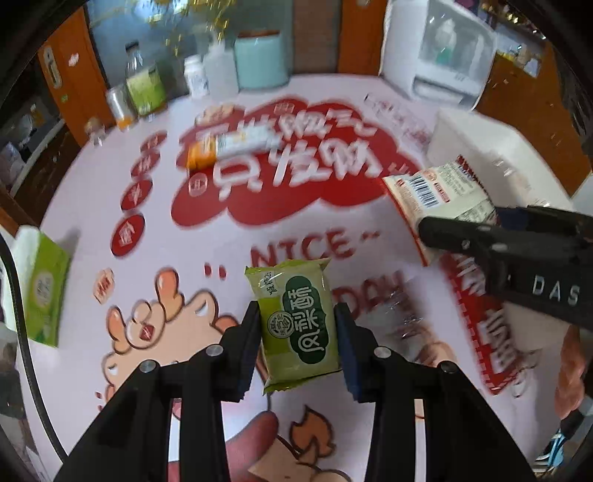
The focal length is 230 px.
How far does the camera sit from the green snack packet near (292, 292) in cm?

11.3cm

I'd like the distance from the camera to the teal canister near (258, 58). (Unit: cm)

32.2cm

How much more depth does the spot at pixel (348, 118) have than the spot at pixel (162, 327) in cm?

15.5cm

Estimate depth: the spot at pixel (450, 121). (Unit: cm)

19.0cm

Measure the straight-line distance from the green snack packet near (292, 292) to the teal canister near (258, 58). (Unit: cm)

45.2cm

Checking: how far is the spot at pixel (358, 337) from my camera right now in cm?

8.3cm

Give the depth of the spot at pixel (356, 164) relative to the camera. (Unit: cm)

26.6cm

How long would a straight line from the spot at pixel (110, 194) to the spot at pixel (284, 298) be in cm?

33.1cm

